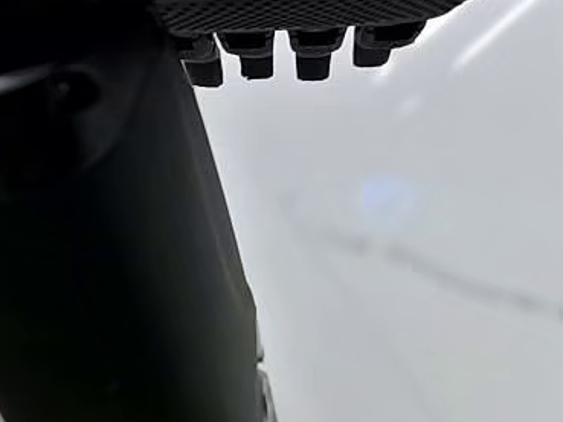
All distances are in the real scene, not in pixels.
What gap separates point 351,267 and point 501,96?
225 millimetres

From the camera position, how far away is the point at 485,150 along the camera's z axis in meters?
0.441

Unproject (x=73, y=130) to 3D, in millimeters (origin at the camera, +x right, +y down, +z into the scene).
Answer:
(-19, -7, 42)

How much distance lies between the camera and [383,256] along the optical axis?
479 millimetres

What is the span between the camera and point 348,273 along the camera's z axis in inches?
19.44

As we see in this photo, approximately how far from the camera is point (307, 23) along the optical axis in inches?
2.96

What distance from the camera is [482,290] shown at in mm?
440

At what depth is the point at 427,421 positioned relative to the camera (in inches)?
17.97

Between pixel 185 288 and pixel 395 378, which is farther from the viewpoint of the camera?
pixel 395 378

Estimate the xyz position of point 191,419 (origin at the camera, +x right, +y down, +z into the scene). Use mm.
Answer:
(-10, 24, 56)

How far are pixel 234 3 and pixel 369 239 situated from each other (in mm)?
440

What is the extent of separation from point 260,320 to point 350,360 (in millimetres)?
108

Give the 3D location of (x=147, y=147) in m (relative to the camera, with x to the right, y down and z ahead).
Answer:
(-0.014, -0.006, 0.045)

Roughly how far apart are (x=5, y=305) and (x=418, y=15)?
73 mm

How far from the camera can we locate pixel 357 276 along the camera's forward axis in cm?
49.0

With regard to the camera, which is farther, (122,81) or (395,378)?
(395,378)

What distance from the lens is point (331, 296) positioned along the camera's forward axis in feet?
1.641

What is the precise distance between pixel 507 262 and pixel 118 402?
43.9 cm

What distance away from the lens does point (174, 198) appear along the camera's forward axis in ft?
0.162
